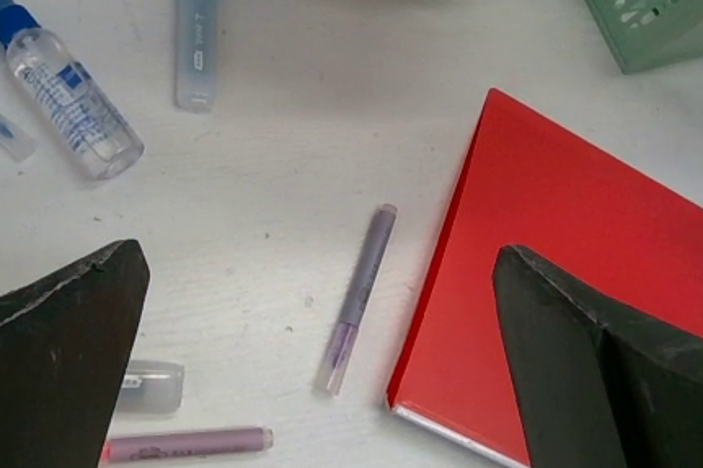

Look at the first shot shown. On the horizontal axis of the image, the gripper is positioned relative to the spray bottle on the right.
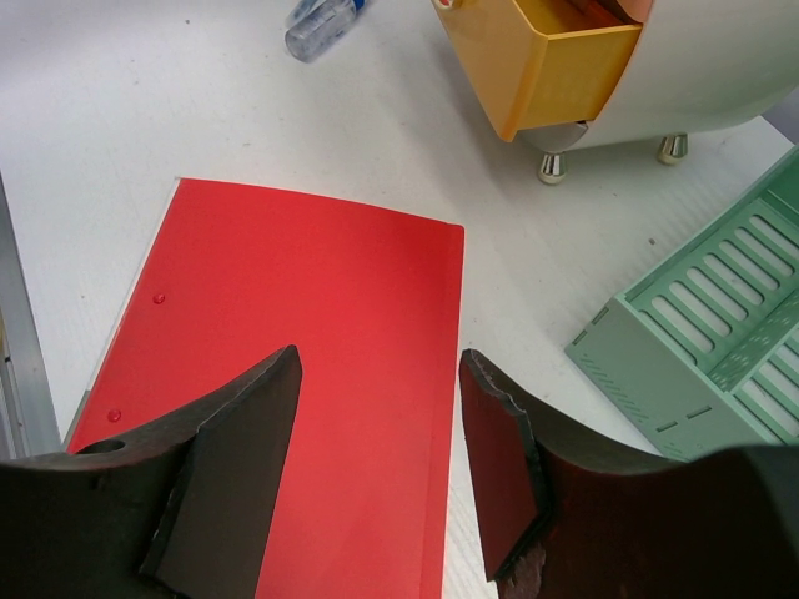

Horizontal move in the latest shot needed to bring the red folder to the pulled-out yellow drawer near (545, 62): right.
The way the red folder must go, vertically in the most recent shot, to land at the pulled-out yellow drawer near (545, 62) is up.
